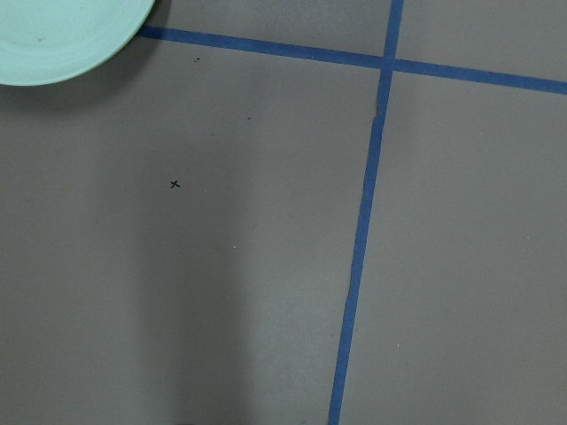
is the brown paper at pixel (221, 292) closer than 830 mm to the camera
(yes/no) Yes.
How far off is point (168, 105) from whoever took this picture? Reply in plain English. Relative to the camera, point (168, 105) sits at a depth of 348 mm.
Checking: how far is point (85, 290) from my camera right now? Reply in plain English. The distance between the lens and point (85, 290) is 362 mm.
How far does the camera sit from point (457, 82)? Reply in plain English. Point (457, 82) is at a depth of 346 mm.
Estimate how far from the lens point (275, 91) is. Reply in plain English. The depth at point (275, 91) is 347 mm.
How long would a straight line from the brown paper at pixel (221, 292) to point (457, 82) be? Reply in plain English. Measured point to point, the brown paper at pixel (221, 292) and point (457, 82) are 271 mm apart.
